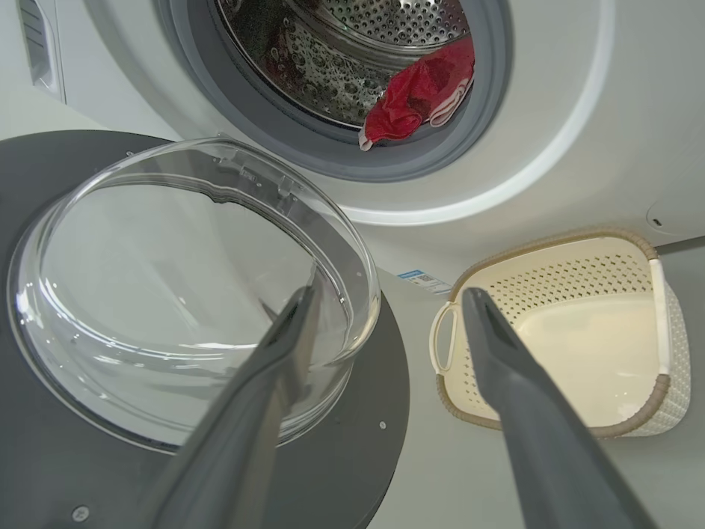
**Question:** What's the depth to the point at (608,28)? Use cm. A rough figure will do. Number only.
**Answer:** 25

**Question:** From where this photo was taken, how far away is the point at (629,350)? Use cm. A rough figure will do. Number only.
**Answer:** 43

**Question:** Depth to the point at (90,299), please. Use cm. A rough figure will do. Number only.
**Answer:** 24

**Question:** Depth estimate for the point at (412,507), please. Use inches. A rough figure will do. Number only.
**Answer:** 23

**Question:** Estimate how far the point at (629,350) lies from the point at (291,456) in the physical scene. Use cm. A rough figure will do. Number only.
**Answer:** 42

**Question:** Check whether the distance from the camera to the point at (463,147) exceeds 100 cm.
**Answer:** no

